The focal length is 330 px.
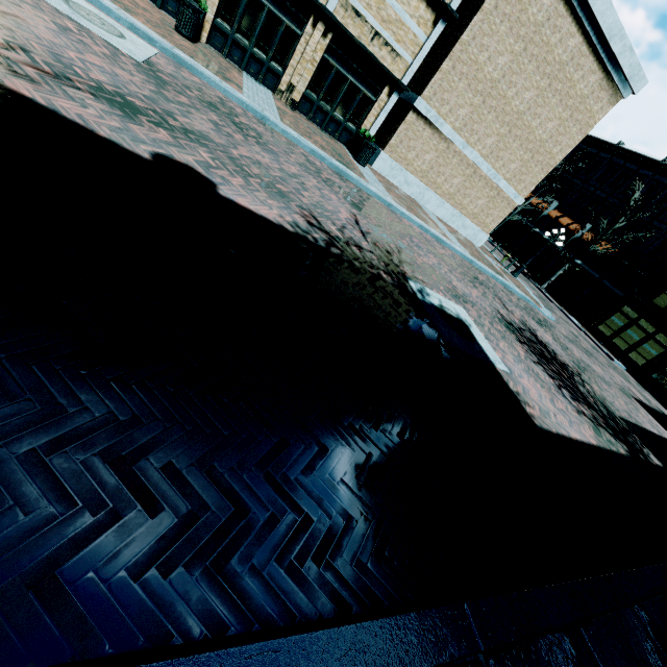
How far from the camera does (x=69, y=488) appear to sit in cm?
151

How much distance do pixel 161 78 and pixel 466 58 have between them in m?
13.9

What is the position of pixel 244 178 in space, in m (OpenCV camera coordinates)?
(-1.47, -2.55, 5.50)

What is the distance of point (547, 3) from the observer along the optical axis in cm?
1372

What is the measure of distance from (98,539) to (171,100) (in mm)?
7168

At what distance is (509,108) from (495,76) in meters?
1.75

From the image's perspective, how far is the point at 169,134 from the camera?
4926mm

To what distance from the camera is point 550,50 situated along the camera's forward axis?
48.9 ft

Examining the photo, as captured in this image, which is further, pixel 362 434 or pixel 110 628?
pixel 362 434

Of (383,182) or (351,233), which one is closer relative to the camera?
(351,233)

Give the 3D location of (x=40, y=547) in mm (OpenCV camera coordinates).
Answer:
(-1168, 853, 1328)

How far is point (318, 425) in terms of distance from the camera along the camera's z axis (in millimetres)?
2664

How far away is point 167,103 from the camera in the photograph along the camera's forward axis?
19.1 ft

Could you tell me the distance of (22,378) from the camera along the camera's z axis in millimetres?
1690

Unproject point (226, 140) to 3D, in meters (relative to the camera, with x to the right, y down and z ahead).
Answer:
(-2.04, -3.69, 6.36)

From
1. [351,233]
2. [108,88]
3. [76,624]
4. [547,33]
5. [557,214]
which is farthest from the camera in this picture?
[557,214]

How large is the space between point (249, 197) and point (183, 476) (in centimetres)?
435

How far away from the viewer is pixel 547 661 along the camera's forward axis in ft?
7.25

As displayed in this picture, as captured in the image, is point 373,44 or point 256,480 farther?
point 373,44

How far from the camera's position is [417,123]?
1591 cm

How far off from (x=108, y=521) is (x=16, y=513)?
34 cm

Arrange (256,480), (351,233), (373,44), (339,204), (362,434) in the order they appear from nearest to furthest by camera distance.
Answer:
1. (256,480)
2. (362,434)
3. (351,233)
4. (339,204)
5. (373,44)

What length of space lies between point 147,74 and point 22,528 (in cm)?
786
